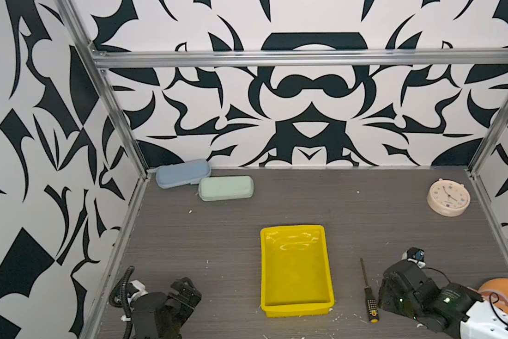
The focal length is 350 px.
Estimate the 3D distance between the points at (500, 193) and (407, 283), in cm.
71.5
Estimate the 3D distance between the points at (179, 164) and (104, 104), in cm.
28.8
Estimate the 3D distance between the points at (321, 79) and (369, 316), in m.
0.671
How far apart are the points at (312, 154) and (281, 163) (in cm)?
12.4
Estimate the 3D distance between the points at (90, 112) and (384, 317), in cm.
97.7
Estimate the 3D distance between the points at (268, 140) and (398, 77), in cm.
45.4
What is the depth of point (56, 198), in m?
0.835
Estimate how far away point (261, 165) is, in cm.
128.2
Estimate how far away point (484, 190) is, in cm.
123.8
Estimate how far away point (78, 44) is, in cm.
90.2
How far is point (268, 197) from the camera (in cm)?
116.2
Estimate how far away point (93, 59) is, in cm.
93.7
